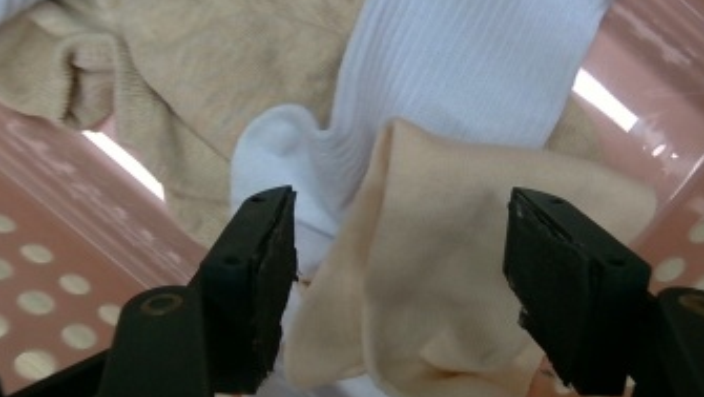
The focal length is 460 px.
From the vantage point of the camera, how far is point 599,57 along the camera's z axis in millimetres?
145

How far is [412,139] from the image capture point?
10.8 centimetres

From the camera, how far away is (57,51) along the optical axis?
13.7 cm

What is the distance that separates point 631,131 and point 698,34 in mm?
36

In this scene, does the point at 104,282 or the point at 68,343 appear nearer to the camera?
the point at 68,343

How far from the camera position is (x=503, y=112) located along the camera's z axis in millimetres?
136

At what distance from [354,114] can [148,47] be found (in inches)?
2.54

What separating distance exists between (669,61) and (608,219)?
0.071 metres

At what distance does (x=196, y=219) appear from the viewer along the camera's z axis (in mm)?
149

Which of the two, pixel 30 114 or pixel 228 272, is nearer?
pixel 228 272

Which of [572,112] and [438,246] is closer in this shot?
[438,246]

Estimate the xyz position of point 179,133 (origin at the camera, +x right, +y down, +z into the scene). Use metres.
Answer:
(-0.053, -0.020, 0.142)

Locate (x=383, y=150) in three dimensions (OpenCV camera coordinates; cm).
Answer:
(0.8, -1.2, 11.0)

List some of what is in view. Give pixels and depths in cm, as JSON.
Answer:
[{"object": "tan sock", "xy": [135, 57], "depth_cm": 13.4}, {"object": "peach sock", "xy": [421, 265], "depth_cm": 11.7}, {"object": "white ribbed sock", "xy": [484, 40], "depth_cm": 13.6}]

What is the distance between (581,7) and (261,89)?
0.329 ft

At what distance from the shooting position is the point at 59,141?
158 millimetres

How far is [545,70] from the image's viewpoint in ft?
0.450

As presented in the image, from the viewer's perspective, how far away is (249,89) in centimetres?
13.2
